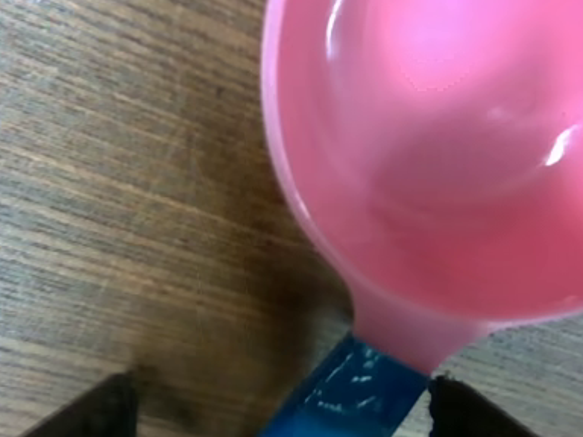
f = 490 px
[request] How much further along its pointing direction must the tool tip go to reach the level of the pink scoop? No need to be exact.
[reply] 16 millimeters
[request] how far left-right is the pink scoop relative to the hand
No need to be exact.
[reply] 41 millimeters to the right
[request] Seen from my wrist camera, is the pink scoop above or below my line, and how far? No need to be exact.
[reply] 54 millimeters up
